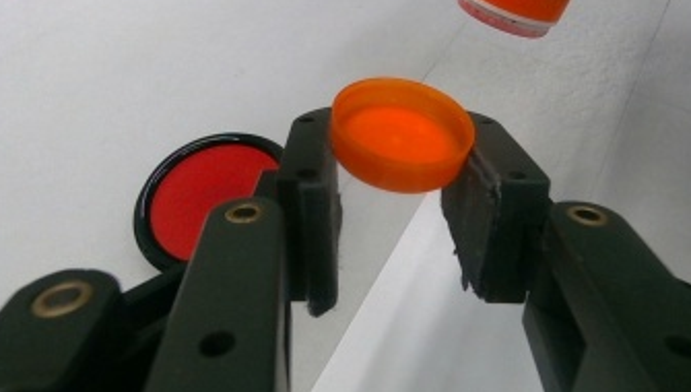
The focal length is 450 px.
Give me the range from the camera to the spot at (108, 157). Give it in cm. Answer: That's 21.3 cm.
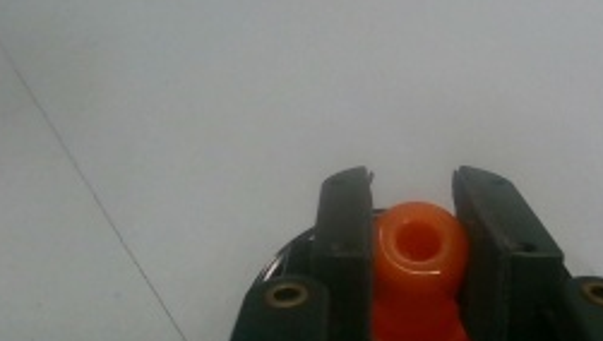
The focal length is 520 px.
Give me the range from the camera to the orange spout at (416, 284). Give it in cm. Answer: That's 8.5 cm.
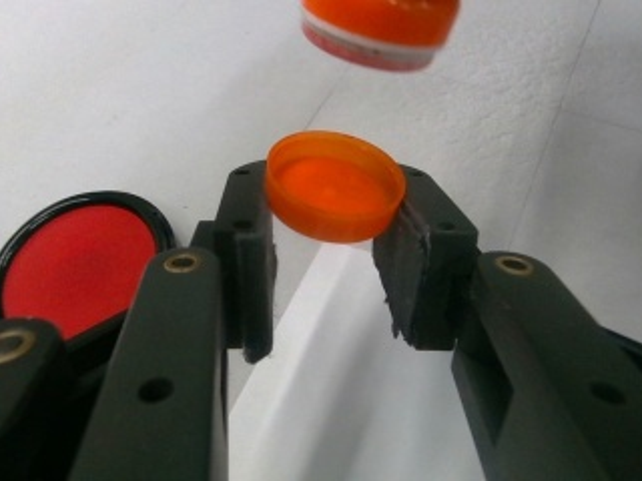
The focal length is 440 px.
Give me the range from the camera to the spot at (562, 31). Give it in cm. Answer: That's 21.1 cm.
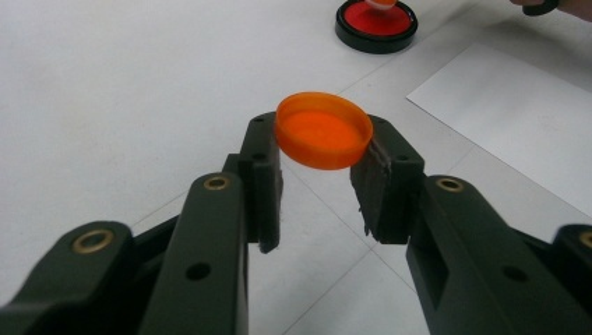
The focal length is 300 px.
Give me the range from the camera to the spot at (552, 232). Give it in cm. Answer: That's 16.4 cm.
